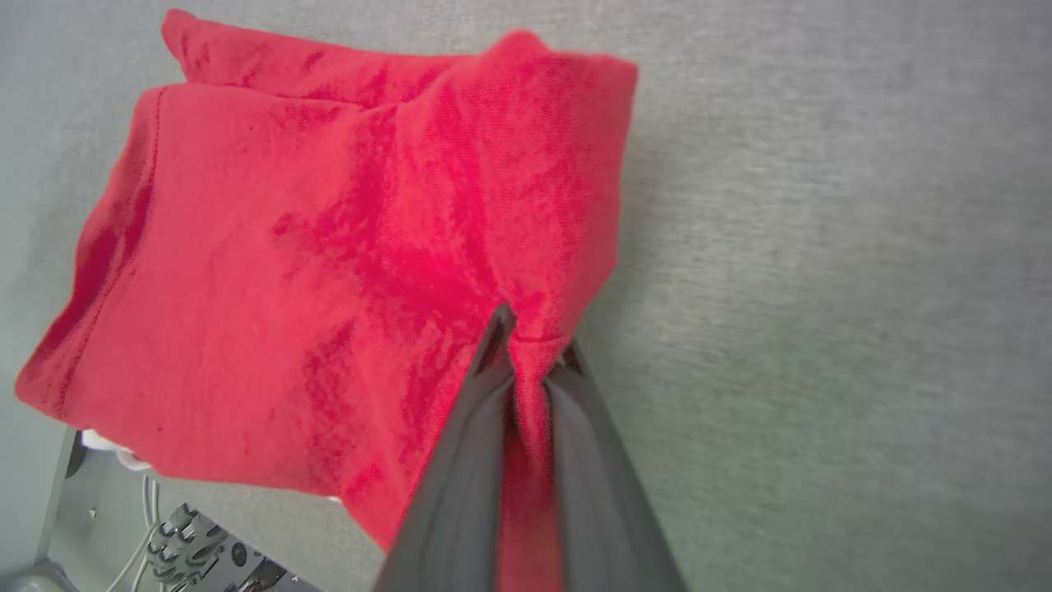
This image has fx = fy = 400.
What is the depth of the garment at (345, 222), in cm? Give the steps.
Physical span ≈ 15.9 cm
Edges: (268, 486), (395, 55)
Span in pixels = √((395 - 268)² + (486 - 55)²) = 449 px
Depth = focal length × physical span / span in pixels = 400 × 15.9 / 449 = 14.2 cm
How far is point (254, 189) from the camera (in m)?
0.149
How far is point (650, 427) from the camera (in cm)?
11.2
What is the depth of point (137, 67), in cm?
23.1
